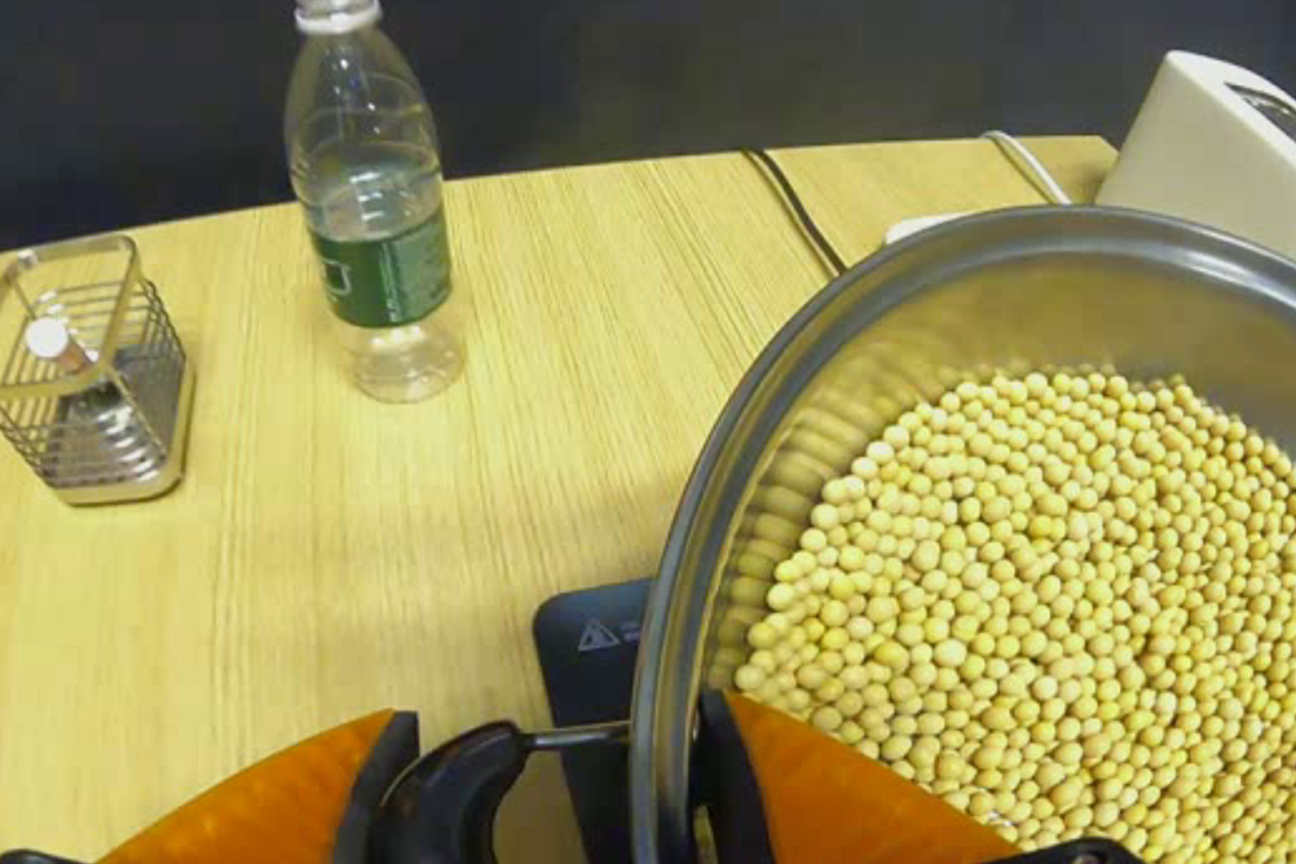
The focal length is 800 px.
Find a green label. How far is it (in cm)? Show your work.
Pixel: (390, 277)
Edge pixels: (325, 285), (449, 264)
Size in the image = √((449 - 325)² + (285 - 264)²) = 126 px
Actual size ≈ 5.2 cm
Depth = focal length × actual size / size in the image = 800 × 5.2 / 126 = 33.0 cm
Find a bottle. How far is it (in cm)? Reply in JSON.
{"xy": [355, 106], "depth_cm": 26.1}
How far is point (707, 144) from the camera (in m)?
0.558
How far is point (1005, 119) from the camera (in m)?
0.575
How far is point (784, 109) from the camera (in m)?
0.541
